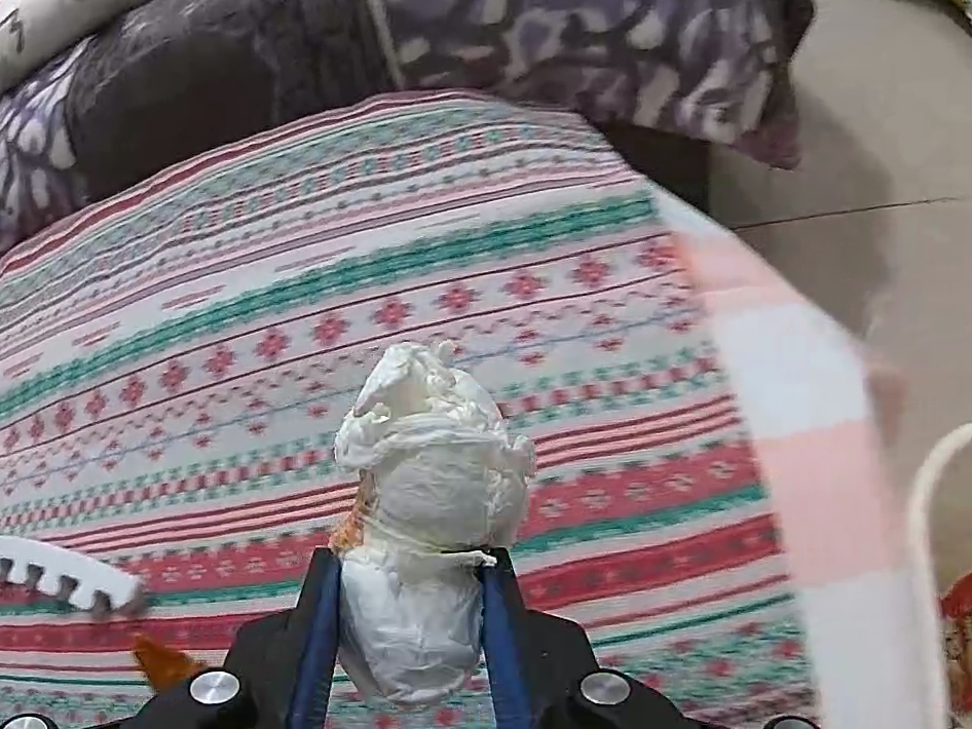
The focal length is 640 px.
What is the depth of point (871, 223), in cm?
51.0
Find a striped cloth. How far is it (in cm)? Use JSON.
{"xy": [230, 358], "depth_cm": 29.4}
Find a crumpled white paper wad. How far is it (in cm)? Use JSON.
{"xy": [431, 523], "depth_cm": 11.1}
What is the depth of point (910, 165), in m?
0.522
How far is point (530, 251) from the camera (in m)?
0.273
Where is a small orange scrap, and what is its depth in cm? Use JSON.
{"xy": [163, 656], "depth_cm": 22.0}
